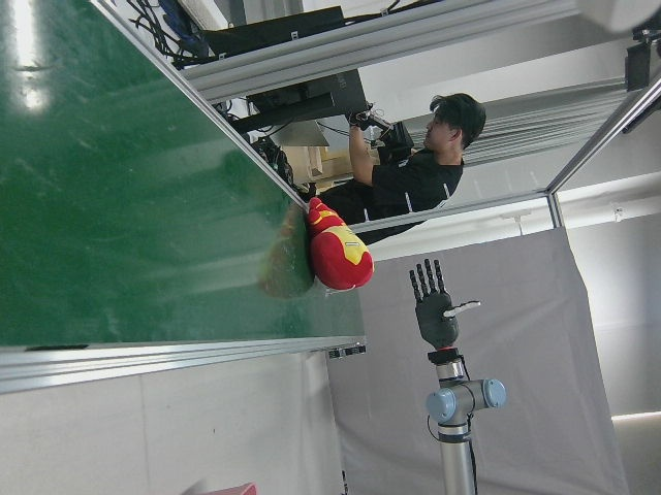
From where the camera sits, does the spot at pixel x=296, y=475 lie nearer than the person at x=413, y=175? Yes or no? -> yes
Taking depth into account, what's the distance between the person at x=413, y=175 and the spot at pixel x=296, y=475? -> 1.20m
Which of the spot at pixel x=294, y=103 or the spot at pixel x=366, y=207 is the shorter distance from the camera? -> the spot at pixel x=294, y=103
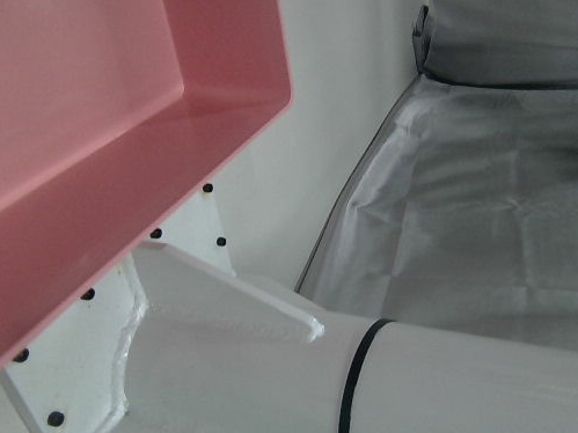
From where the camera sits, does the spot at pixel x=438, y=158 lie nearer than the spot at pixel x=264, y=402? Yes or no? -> no
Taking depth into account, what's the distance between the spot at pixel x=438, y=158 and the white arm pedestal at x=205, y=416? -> 0.80m
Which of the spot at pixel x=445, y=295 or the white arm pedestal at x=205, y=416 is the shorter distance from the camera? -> the white arm pedestal at x=205, y=416
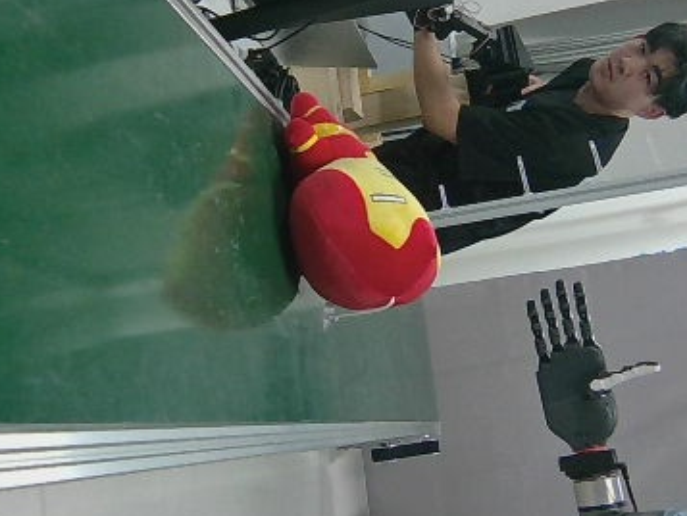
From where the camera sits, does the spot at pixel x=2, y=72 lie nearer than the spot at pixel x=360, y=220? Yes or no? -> yes
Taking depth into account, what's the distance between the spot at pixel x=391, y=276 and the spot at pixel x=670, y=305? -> 1.18m
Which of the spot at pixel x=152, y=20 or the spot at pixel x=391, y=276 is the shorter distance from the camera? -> the spot at pixel x=152, y=20
